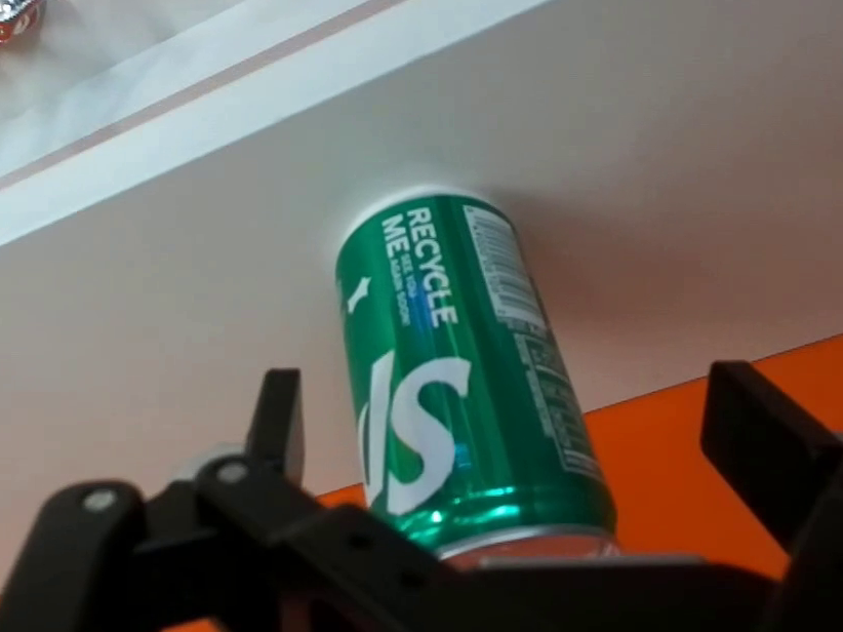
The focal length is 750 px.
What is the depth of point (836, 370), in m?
0.30
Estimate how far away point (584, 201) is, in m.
0.22
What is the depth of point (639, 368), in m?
0.30
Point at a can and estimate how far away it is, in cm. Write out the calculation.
Pixel: (459, 359)
Edge pixels: (351, 395), (565, 366)
Apparent span = sqrt((565 - 351)**2 + (395 - 366)**2) = 216 px
True span ~ 5.2 cm
Depth = focal length * true span / apparent span = 750 * 5.2 / 216 = 18.1 cm
